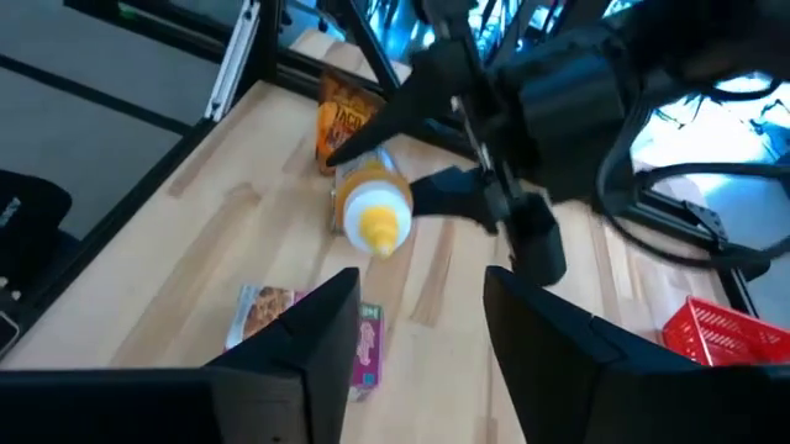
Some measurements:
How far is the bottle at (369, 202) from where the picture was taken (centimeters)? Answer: about 15.6 centimeters
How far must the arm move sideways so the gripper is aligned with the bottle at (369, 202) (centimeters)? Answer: 2.0 centimeters left
